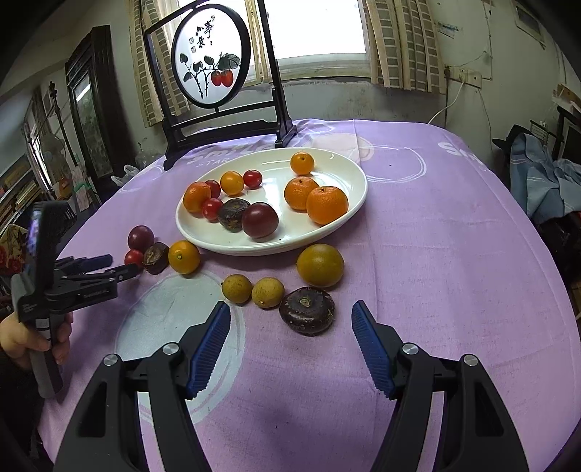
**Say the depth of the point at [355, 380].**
131 millimeters.

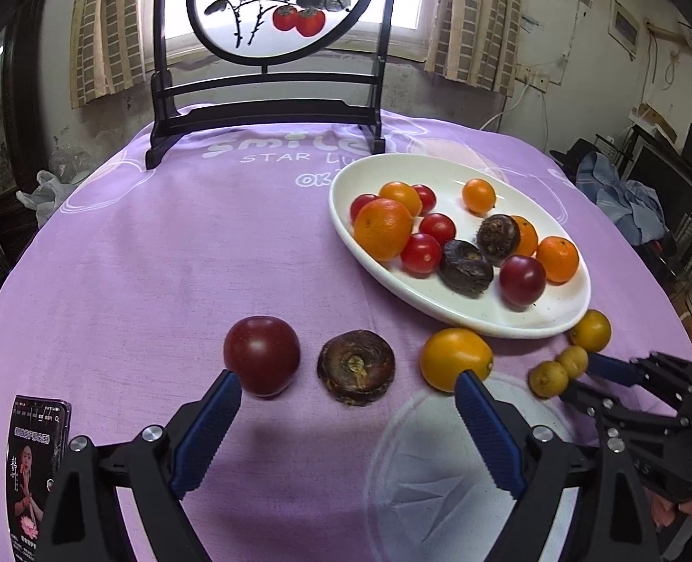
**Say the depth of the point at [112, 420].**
117 millimeters.

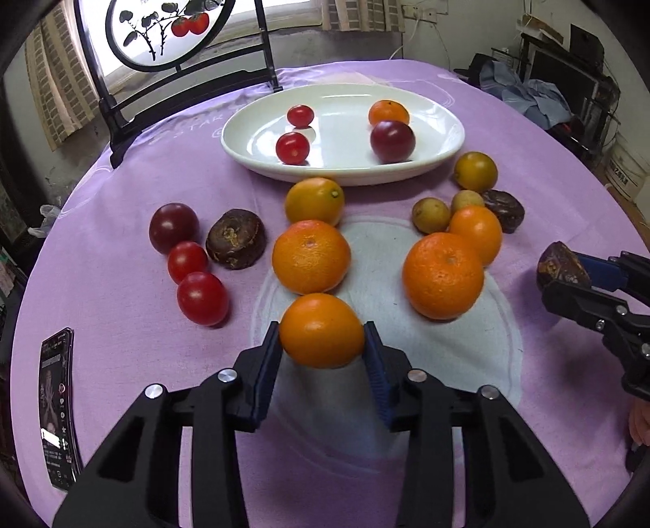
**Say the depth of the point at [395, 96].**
274 millimeters.

